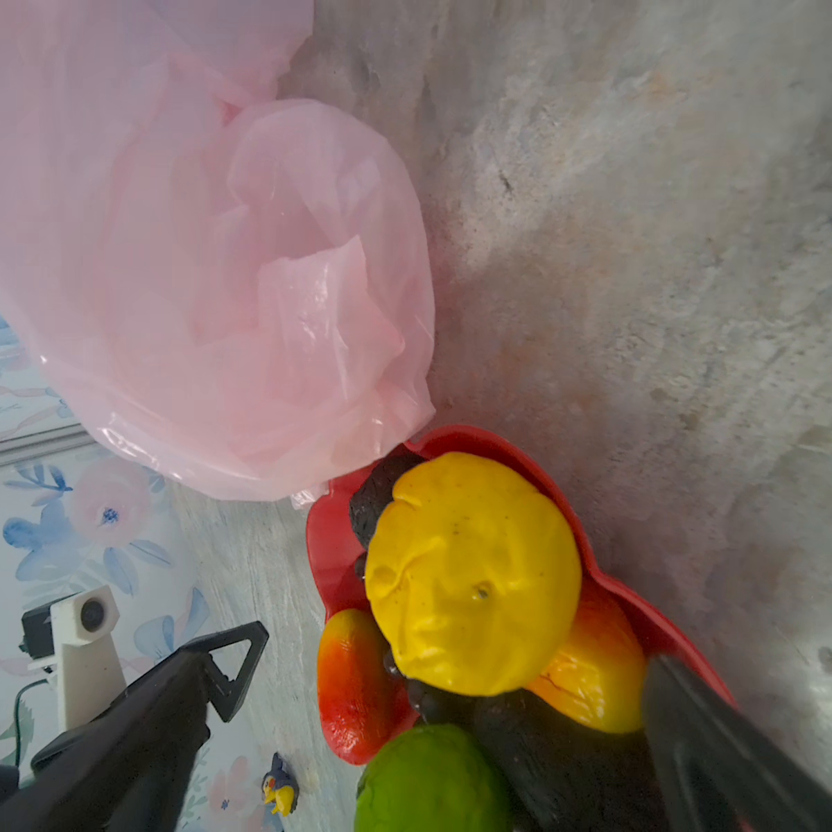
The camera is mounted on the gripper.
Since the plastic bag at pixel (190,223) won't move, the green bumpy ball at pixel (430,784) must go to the left in the image to meet it.
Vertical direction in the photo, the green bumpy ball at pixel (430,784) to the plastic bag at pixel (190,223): up.
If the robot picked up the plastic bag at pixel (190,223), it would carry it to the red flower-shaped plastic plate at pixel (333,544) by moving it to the right in the frame.
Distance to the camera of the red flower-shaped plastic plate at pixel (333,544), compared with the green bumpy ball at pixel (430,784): farther.
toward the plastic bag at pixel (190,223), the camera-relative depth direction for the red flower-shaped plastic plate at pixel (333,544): closer
